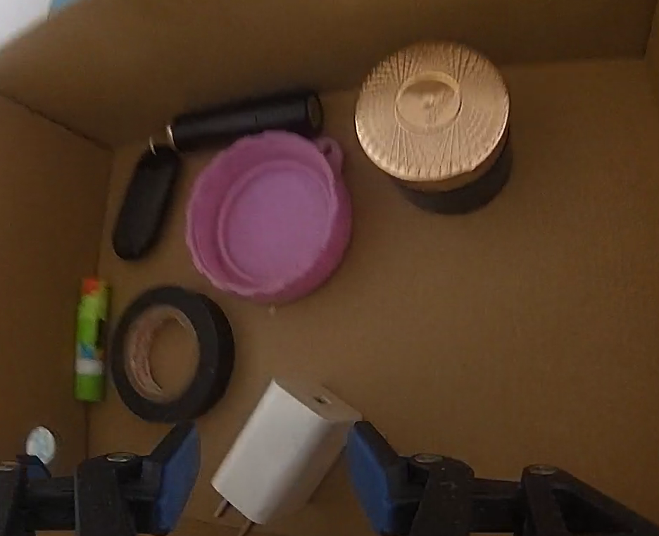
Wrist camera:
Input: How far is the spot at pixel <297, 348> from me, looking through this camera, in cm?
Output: 23.1 cm
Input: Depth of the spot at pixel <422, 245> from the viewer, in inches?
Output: 8.7 in
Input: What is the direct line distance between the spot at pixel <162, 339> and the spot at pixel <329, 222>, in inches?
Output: 4.3 in
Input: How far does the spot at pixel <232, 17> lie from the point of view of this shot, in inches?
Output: 7.6 in
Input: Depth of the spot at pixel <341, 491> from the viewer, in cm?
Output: 20.7 cm
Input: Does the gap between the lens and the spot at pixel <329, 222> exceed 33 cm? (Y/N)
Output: N
